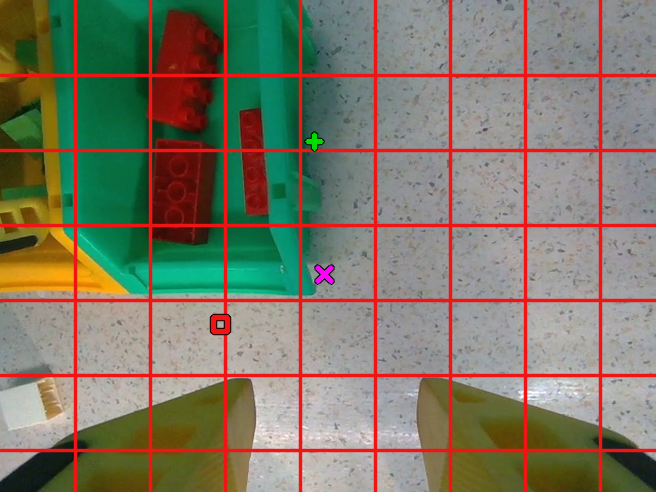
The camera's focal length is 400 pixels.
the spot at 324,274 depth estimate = 26.0 cm.
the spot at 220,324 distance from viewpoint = 27.8 cm.
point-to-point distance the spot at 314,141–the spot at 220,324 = 13.9 cm.
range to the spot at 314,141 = 25.6 cm.
